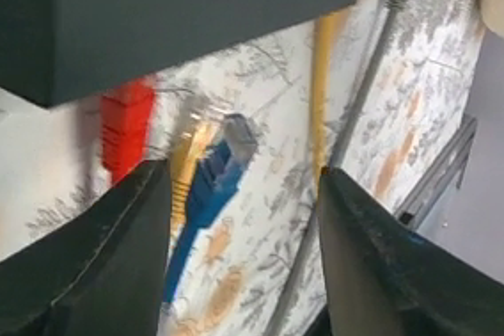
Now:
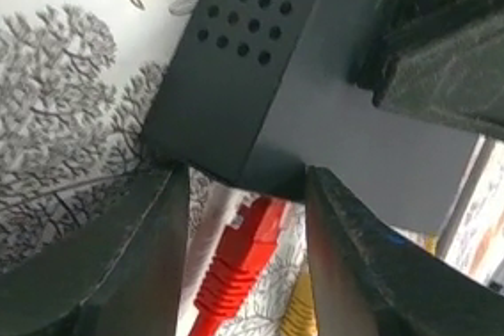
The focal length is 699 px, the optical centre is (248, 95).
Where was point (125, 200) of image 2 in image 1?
on the gripper
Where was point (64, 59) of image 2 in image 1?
out of view
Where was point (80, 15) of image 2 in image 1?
out of view
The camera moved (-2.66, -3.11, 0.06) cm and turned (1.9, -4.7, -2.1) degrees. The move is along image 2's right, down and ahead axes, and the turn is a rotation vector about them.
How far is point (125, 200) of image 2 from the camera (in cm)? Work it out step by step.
In image 1: it moves with the camera, so can't triangulate
Depth ≈ 11.8 cm
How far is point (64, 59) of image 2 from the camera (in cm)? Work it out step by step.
In image 1: out of view, so can't triangulate
Depth ≈ 11.6 cm
